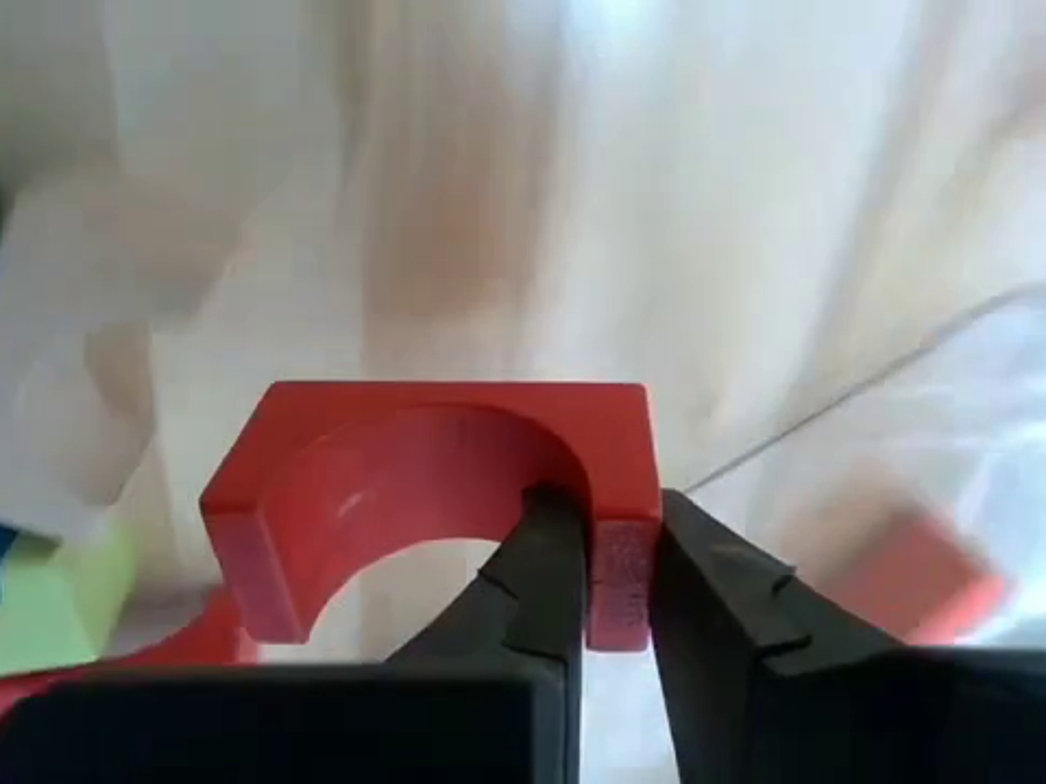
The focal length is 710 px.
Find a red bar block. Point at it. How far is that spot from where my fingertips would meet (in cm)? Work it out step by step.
Where the fingertips would meet: pixel (615, 520), depth: about 10.9 cm
Red bar block: pixel (373, 467), depth: about 11.5 cm
Forward = object depth - fingertip depth = 11.5 - 10.9 = 0.6 cm
Right of the fingertips: about -3.9 cm
Down from the fingertips: about -0.8 cm
Distance = sqrt(forward^2 + right^2 + down^2) = sqrt(0.6^2 + (-3.9)^2 + (-0.8)^2) = 4.0 cm
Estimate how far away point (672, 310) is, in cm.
16.7
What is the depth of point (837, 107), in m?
0.150
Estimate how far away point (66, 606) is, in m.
0.145
